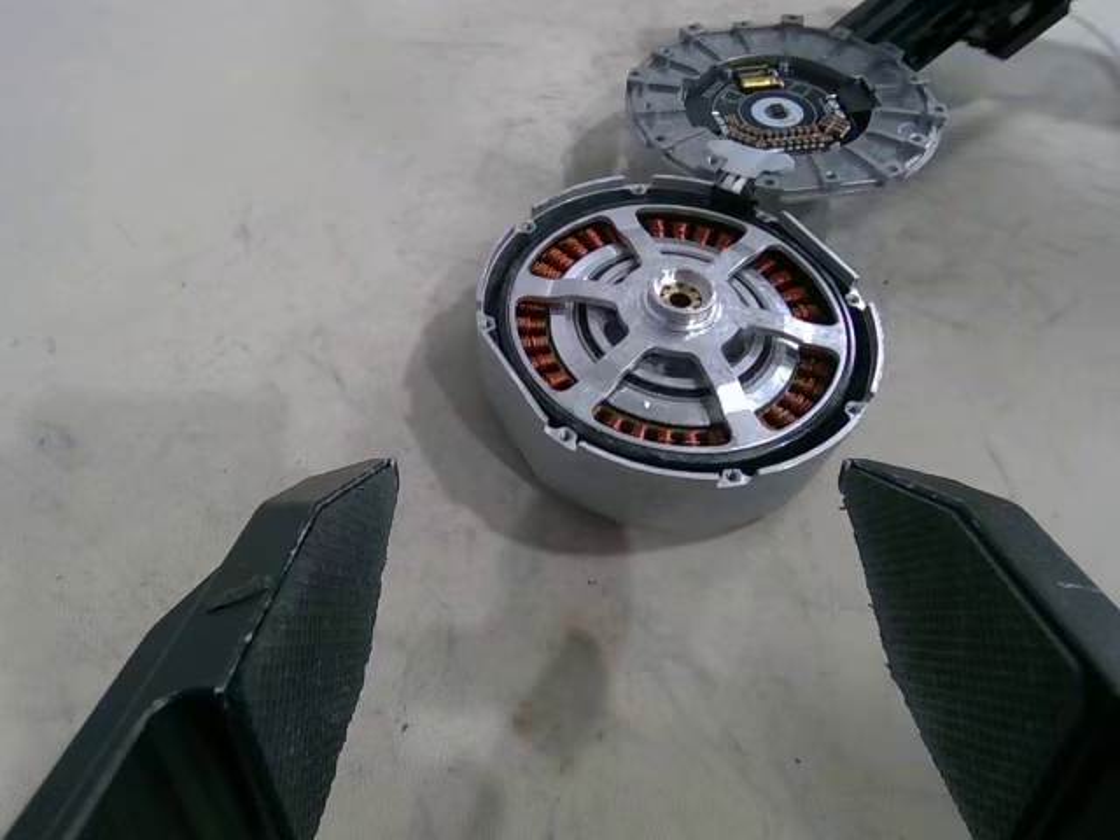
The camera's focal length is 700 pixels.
Query: To grasp the round silver motor housing seen at (655, 447), what opening width is needed in cm?
Result: 9.2 centimetres
Query: What's the z-distance of the round silver motor housing seen at (655, 447) from the camera in cm?
Result: 14.4 centimetres
